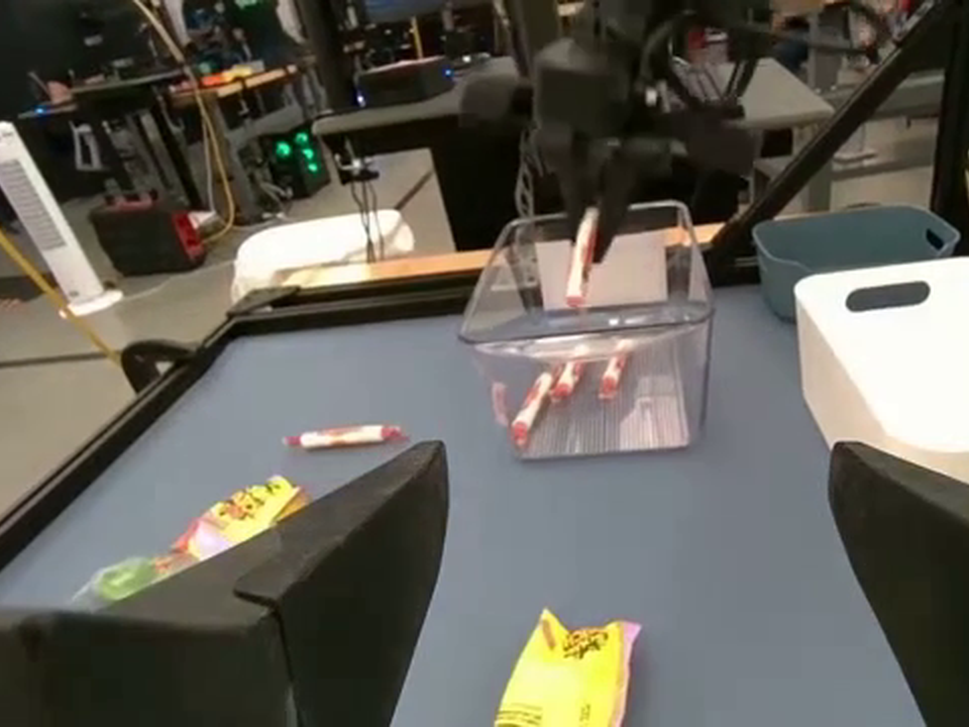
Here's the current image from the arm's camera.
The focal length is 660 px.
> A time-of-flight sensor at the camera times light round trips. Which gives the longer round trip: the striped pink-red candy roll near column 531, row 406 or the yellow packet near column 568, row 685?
the striped pink-red candy roll
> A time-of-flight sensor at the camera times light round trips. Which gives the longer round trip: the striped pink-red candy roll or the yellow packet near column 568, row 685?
the striped pink-red candy roll
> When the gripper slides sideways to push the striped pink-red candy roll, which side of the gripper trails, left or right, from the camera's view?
right
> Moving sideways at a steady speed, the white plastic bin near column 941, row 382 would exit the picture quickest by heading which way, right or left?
right
